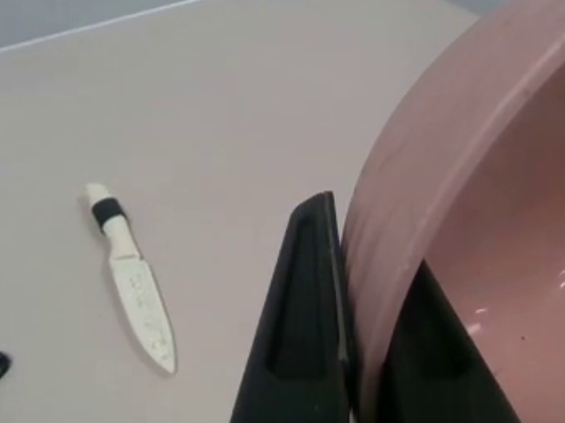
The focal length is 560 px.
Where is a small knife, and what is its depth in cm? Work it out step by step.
Position in the image: (132, 276)
Edges: (113, 284), (153, 271)
Apparent size = √((153 - 113)² + (284 - 271)²) = 42 px
Real size ≈ 2.8 cm
Distance from the camera = focal length × real size / apparent size = 560 × 2.8 / 42 = 37.3 cm
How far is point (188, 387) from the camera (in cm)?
34.6
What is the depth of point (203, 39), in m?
0.67
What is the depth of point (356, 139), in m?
0.55
